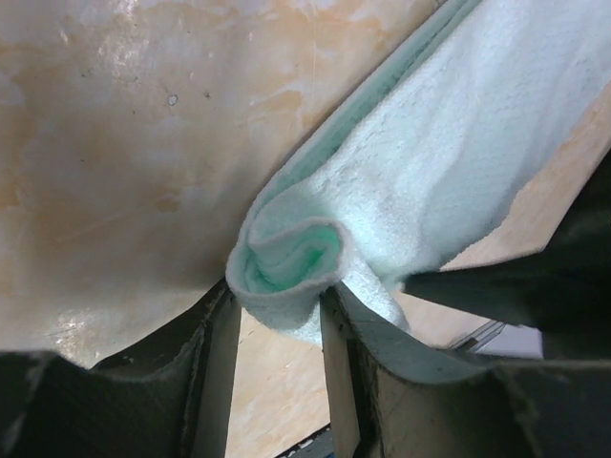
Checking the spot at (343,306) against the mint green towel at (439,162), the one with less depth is the spot at (343,306).
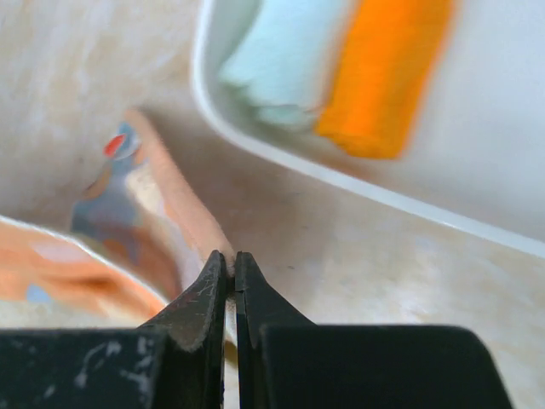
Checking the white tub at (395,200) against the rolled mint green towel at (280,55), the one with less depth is the white tub.
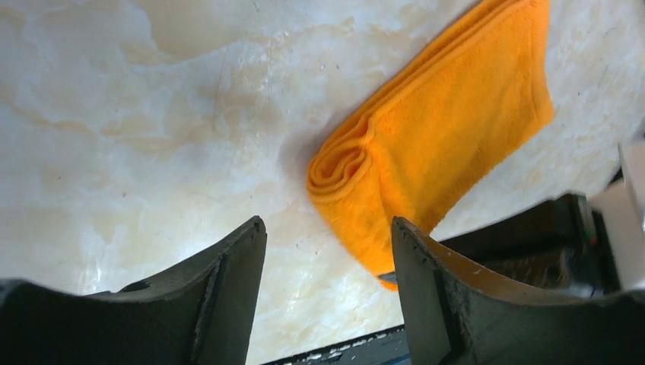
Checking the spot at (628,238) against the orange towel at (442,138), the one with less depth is the spot at (628,238).
